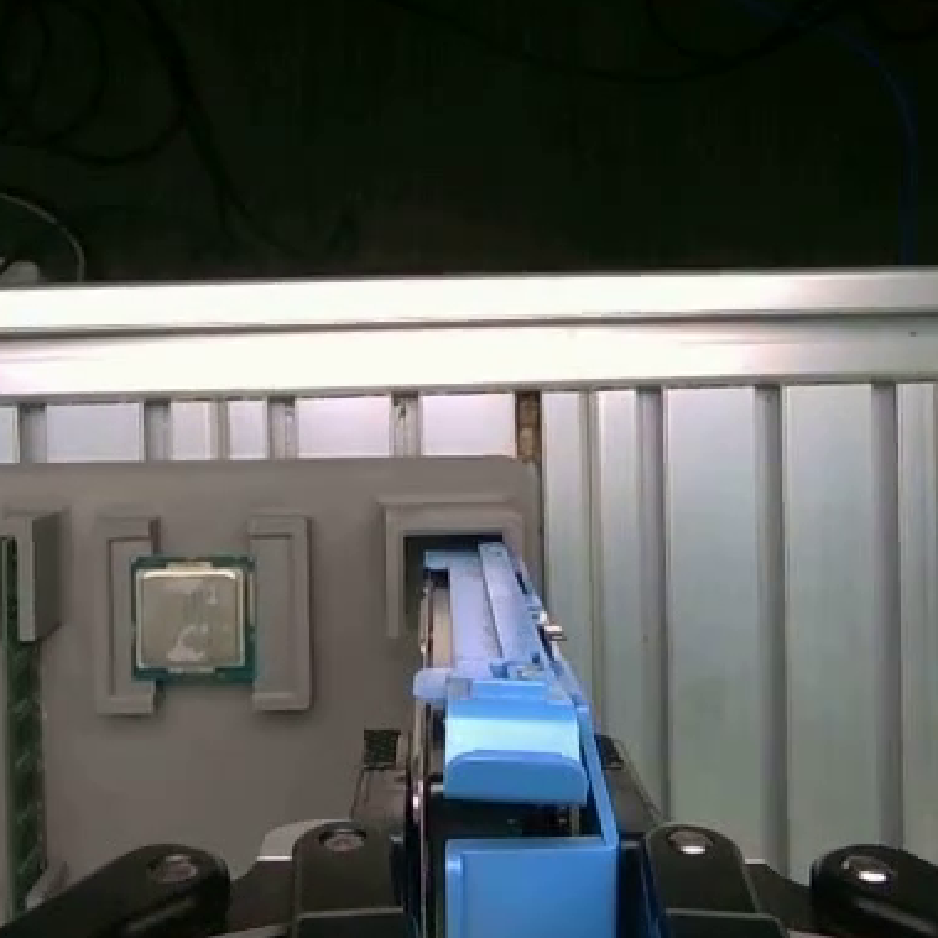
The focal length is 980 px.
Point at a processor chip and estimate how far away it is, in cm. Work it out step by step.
Position in the image: (191, 617)
Endpoints: (132, 617), (251, 617)
Size in the image = 251 - 132 = 119 px
Physical size ≈ 3.6 cm
Depth = focal length × physical size / size in the image = 980 × 3.6 / 119 = 29.6 cm
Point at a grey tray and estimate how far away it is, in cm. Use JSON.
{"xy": [147, 778], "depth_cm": 30.7}
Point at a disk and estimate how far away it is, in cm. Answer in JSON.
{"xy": [491, 629], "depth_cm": 18.4}
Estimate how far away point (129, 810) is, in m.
0.307
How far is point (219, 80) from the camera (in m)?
1.133
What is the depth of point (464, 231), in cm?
114.6
